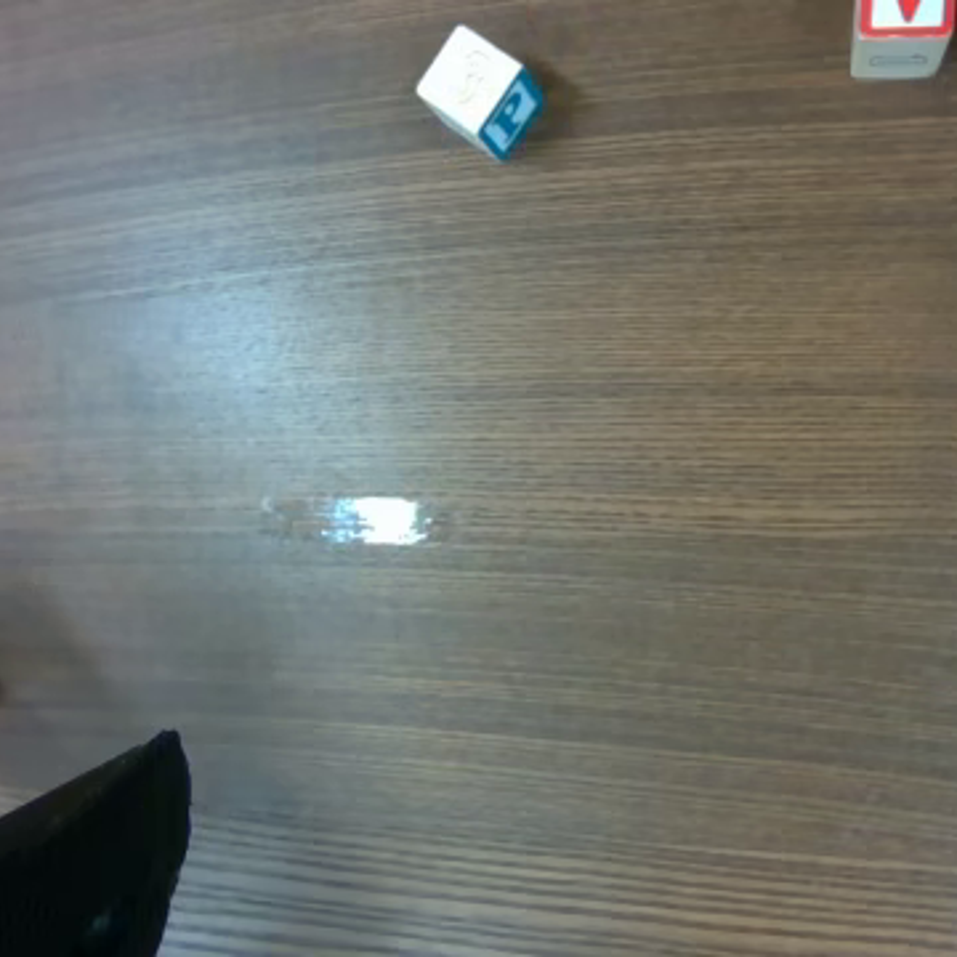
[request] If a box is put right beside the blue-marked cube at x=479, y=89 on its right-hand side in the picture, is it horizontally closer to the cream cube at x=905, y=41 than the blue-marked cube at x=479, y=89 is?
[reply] yes
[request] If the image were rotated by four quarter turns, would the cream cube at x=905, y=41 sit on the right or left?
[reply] right
